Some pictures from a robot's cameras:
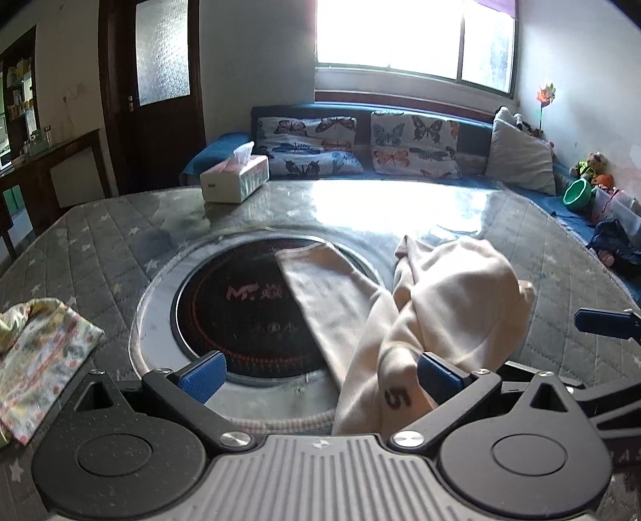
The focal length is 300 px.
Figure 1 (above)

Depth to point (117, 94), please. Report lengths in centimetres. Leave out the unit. 158.4
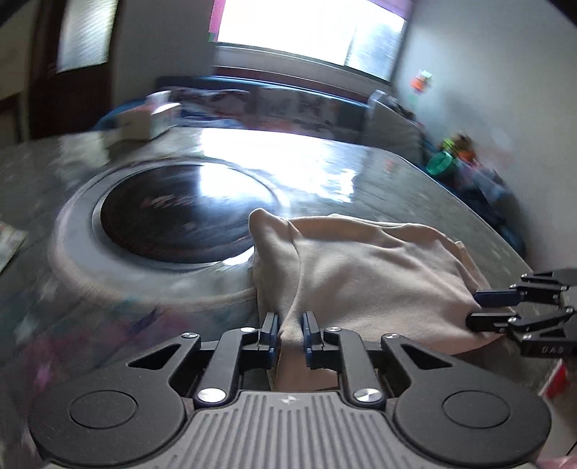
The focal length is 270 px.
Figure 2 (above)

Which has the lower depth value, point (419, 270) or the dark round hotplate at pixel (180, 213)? point (419, 270)
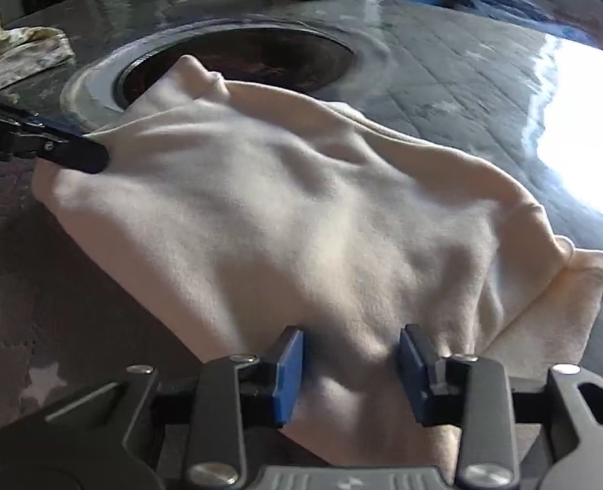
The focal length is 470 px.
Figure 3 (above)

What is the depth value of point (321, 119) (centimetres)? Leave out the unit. 23.0
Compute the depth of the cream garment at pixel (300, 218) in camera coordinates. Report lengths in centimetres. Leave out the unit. 18.4
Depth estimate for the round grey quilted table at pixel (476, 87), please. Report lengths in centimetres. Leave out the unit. 37.1
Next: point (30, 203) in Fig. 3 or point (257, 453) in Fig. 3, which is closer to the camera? point (257, 453) in Fig. 3
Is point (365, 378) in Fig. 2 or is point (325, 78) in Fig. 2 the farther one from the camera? point (325, 78) in Fig. 2
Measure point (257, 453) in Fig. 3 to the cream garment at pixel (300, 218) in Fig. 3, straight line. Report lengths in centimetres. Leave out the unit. 9.1
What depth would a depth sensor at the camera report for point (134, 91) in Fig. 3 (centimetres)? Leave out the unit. 38.8
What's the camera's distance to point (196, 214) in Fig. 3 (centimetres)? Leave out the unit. 18.8
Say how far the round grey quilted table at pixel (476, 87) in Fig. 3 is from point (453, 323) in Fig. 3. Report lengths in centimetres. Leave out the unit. 29.4
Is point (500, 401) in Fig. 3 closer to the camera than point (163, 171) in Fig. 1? yes
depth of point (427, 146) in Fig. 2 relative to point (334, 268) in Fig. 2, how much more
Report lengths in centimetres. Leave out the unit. 191.7
